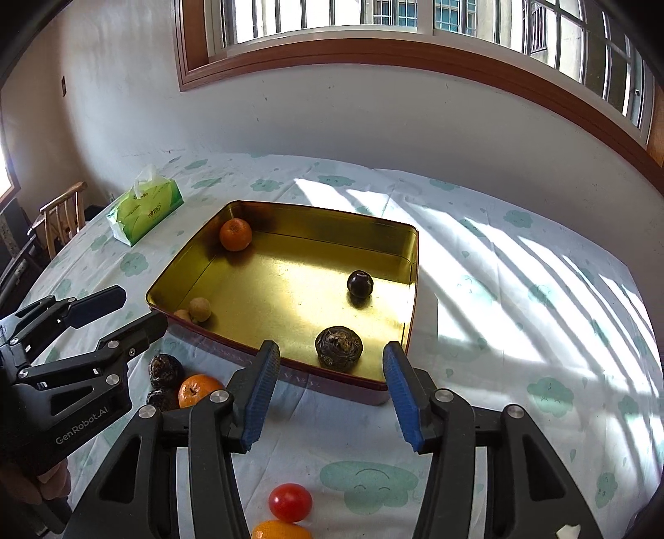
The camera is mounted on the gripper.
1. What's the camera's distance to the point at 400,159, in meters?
0.550 meters
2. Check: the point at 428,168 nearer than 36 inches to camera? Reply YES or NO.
YES
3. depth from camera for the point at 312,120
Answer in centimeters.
56.3 centimeters
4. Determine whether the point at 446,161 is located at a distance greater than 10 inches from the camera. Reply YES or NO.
YES
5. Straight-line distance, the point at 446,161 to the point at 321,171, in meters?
0.297 meters
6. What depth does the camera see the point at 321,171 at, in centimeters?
46.3 centimeters
